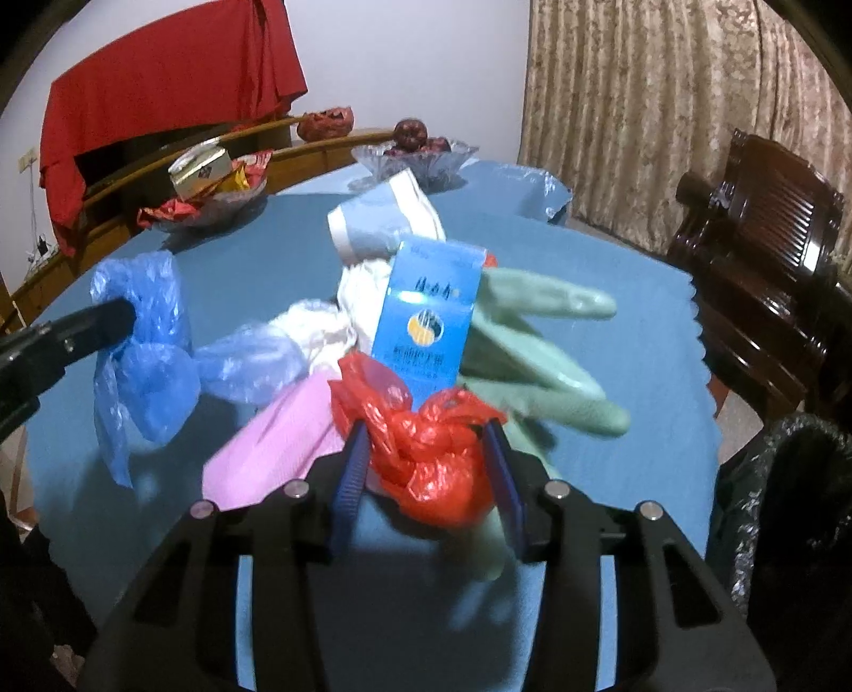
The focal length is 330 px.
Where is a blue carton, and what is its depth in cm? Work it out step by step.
Position in the image: (424, 323)
Edge pixels: (381, 312), (467, 333)
Size in pixels = √((467 − 381)² + (333 − 312)²) = 89 px
Actual size ≈ 4.6 cm
Depth = focal length × actual size / size in pixels = 330 × 4.6 / 89 = 17.1 cm
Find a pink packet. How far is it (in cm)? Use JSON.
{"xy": [294, 431], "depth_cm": 13.2}
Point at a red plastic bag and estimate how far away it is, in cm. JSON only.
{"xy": [427, 460], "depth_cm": 10.7}
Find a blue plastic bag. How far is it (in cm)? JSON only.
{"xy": [152, 378], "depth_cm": 8.8}
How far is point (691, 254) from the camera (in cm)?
83.5
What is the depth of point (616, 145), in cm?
149.7
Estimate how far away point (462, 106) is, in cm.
168.5
